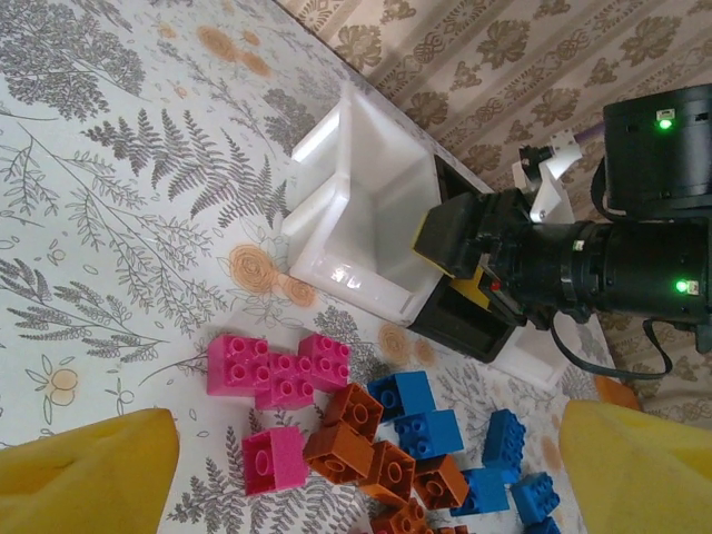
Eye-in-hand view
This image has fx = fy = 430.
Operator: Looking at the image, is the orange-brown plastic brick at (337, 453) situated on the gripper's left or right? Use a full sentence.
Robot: With respect to the fingers, the orange-brown plastic brick at (337, 453) is located on the left.
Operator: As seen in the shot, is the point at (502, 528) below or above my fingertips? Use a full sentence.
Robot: In the shot, the point at (502, 528) is below the fingertips.
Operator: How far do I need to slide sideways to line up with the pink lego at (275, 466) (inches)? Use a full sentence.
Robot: Lining my fingers up with the pink lego at (275, 466) takes a sideways move of 1.8 in to the left.
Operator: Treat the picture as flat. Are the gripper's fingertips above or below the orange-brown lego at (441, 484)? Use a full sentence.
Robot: The gripper's fingertips appear above the orange-brown lego at (441, 484) in the picture.
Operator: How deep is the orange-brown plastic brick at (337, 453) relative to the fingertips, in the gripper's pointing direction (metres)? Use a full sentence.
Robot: To be level with the orange-brown plastic brick at (337, 453), the gripper must still advance 0.114 m.
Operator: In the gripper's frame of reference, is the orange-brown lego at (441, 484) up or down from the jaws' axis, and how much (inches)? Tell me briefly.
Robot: The gripper should go 8.2 in down.
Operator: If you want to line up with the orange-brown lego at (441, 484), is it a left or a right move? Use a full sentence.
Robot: Relative to my fingers, the orange-brown lego at (441, 484) is on my right.
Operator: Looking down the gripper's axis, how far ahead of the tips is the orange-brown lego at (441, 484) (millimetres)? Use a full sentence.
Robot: Ignoring sideways offset, the orange-brown lego at (441, 484) is ahead of the fingertips along the approach axis by 146 mm.
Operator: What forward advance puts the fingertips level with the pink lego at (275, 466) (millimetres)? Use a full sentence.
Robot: In the gripper's forward direction, the gap from the tips to the pink lego at (275, 466) measures 89 mm.
